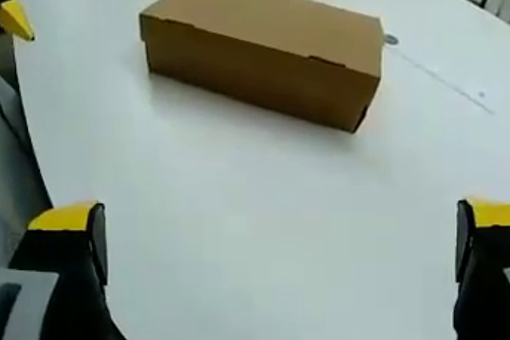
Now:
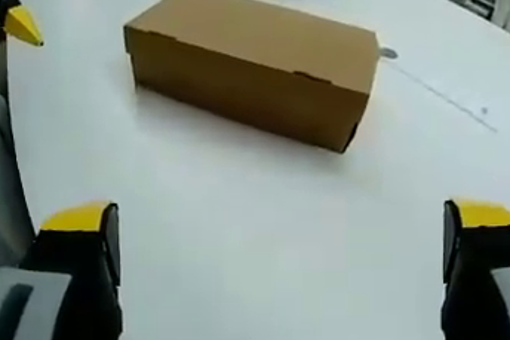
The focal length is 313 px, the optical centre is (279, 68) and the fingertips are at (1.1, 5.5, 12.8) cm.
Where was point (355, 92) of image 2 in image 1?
[368, 75]
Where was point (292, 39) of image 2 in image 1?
[304, 25]
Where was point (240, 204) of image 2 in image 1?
[259, 183]
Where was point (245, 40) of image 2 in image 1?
[260, 27]
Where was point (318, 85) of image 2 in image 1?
[332, 68]
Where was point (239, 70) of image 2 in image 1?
[254, 55]
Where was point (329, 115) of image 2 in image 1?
[341, 97]
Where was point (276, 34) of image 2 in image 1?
[289, 21]
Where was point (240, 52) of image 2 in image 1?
[257, 38]
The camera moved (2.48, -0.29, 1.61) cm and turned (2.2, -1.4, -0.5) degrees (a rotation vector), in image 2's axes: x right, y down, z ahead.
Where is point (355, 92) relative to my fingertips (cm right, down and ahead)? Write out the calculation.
Same point in image 1: (368, 75)
Lens distortion: too large to triangulate
Estimated depth ~ 29.9 cm
Right of the camera ~ 7.5 cm
Down from the camera ~ 2.3 cm
Offset = (right, down, depth) - fingertips = (7.5, 2.3, 29.9) - (1.1, 5.5, 12.8) = (6.4, -3.2, 17.1) cm
Would the fingertips close on that exact spot? no
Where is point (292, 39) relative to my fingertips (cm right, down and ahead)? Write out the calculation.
Same point in image 1: (304, 25)
Lens distortion: small
Without the rotation = (304, 25) rotated by (-2.2, 1.4, 0.5) degrees = (312, 37)
Parallax in x = 312 - 292 = 20 px
Pixels from centre = 312 - 279 = 33 px
Depth = (focal length * move right - pixels from centre * move ahead) / parallax = (313 * 2.48 - 33 * 1.61) / 20 = (776.24 - 53.13) / 20 = 723.11 / 20 = 36.2 cm
Right of the camera = (x - centre x) * depth / focal length = (292 - 279) * 36.2 / 313 = 1.5 cm
Down from the camera = (y - centre y) * depth / focal length = (39 - 68) * 36.2 / 313 = -3.4 cm
Offset = (right, down, depth) - fingertips = (1.5, -3.4, 36.2) - (1.1, 5.5, 12.8) = (0.4, -8.9, 23.4) cm
Would the fingertips close on that exact spot? no
